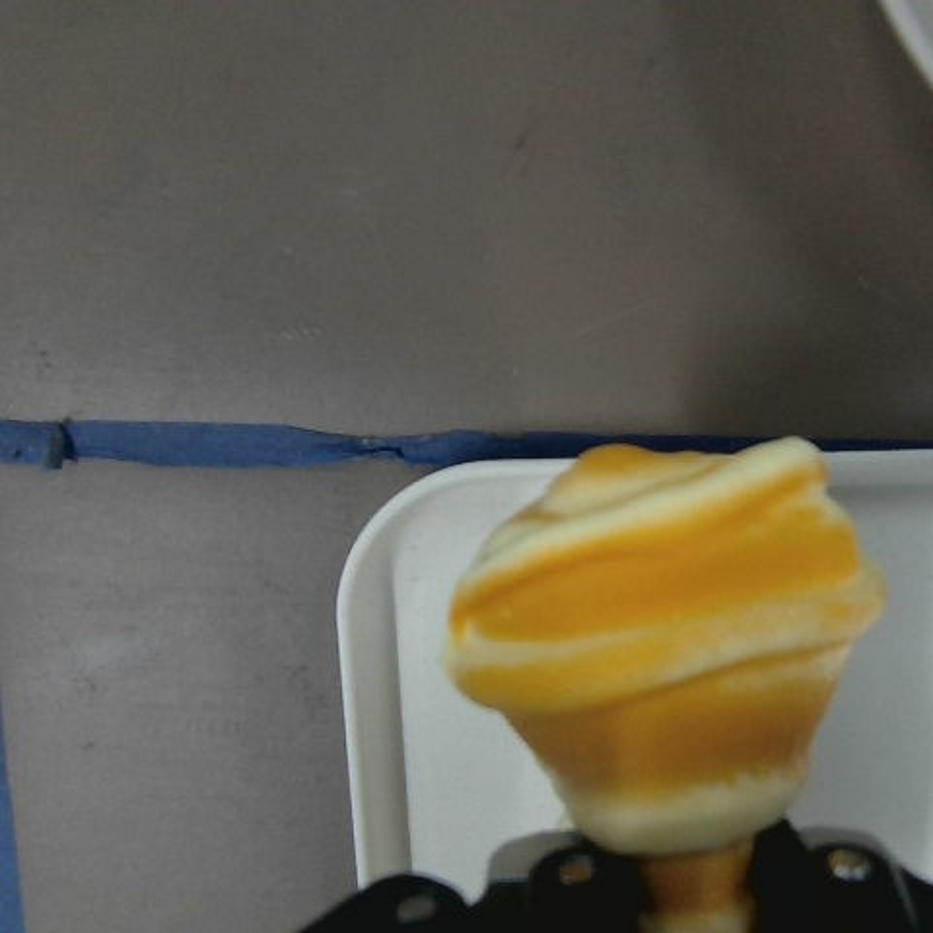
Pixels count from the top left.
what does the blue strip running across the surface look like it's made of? It looks like adhesive tape, wrinkled and twisted in places.
Tell me if the item at (659,622) is wider than 3 cm. Yes
I'd like the distance from the camera to the item at (659,622). Report lengths in centimetres. Answer in a sentence. From the lens, the item at (659,622) is about 11.9 cm away.
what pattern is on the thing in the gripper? orange and cream swirled bands
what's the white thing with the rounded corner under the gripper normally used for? holding or carrying items
